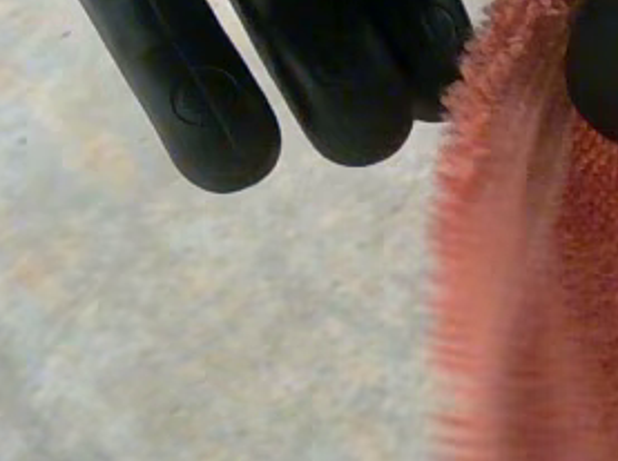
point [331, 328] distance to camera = 0.67m
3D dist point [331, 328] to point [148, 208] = 0.16m
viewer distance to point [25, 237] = 0.67m
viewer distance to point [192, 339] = 0.67m
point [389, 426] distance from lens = 0.68m
